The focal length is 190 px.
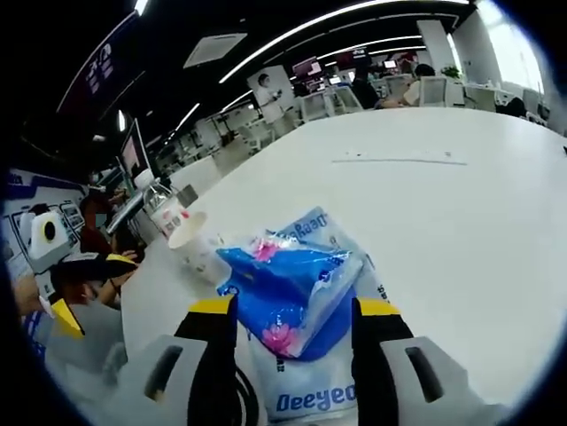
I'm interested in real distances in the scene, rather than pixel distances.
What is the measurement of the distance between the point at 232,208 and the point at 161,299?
25.4 cm

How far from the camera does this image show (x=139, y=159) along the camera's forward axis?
0.487 meters

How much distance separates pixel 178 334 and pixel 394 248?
197 mm

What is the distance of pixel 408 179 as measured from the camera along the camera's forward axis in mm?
249

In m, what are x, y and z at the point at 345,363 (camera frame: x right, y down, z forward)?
(0.038, 0.104, 0.098)

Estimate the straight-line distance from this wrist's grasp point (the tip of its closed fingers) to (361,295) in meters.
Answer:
0.048

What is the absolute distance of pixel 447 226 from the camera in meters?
0.157

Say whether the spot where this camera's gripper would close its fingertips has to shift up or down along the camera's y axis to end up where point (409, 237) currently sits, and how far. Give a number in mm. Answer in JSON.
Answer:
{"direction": "up", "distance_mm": 33}

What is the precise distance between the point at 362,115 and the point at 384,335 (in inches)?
34.40

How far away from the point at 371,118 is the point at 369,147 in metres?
0.362

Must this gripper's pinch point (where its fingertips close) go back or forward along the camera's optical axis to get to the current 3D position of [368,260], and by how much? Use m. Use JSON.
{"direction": "forward", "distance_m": 0.029}

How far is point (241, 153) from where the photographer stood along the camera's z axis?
14.969 ft

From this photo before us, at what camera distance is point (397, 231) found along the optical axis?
7.43 inches

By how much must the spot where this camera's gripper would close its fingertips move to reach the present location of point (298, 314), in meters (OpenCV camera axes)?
(-0.006, 0.021, 0.004)

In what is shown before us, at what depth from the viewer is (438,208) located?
0.182 metres

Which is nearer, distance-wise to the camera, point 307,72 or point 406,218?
point 406,218

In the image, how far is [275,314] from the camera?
0.467 feet

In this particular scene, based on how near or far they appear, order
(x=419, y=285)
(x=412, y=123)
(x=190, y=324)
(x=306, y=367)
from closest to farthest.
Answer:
(x=190, y=324) → (x=306, y=367) → (x=419, y=285) → (x=412, y=123)

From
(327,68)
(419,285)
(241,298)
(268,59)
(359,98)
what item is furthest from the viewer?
(268,59)

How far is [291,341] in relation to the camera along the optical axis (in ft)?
0.378

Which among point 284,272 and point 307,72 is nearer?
point 284,272

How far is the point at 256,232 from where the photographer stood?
29.5 centimetres

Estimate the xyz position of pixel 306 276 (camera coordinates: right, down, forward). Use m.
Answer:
(0.011, 0.044, 0.131)

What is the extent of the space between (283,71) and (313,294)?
576.0cm

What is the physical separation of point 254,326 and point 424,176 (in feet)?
1.017

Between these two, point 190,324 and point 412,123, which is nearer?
point 190,324

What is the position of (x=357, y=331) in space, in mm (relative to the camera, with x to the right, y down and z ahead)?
(34, 60, 80)
